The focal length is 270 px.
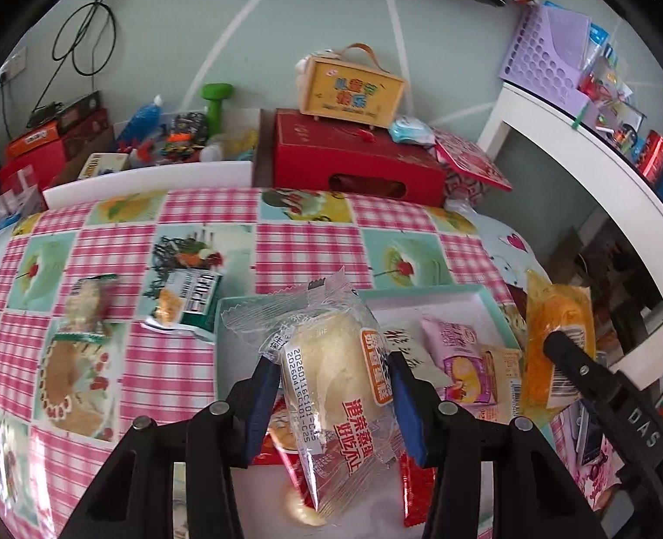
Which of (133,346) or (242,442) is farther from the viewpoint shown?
(133,346)

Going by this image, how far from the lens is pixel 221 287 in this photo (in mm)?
226

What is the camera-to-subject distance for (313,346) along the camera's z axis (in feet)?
0.307

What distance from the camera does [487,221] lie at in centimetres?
45.7

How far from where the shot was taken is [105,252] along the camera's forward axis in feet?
0.758

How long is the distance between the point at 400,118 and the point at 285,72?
0.939ft

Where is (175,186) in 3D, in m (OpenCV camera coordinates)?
(-0.225, -0.124, 0.327)

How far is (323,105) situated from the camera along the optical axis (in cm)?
48.4

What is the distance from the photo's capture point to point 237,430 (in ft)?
0.223

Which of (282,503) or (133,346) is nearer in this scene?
(282,503)

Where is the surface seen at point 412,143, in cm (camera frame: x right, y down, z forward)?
(17.7, -28.2, 52.8)

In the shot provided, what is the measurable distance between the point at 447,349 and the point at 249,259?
21.3cm

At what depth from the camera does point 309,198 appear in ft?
1.154

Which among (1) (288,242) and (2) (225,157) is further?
(2) (225,157)

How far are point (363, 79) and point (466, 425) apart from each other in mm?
585

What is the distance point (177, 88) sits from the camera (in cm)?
44.6

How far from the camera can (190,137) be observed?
0.461 meters

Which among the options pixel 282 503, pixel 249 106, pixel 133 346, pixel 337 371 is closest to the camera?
pixel 337 371

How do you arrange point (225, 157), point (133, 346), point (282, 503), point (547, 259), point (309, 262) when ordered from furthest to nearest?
1. point (547, 259)
2. point (225, 157)
3. point (309, 262)
4. point (133, 346)
5. point (282, 503)

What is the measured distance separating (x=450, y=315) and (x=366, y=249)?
12.6 cm

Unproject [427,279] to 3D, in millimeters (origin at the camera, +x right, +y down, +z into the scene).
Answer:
(119, 11, 317)

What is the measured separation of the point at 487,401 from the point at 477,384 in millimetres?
19

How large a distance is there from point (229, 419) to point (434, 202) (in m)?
0.537
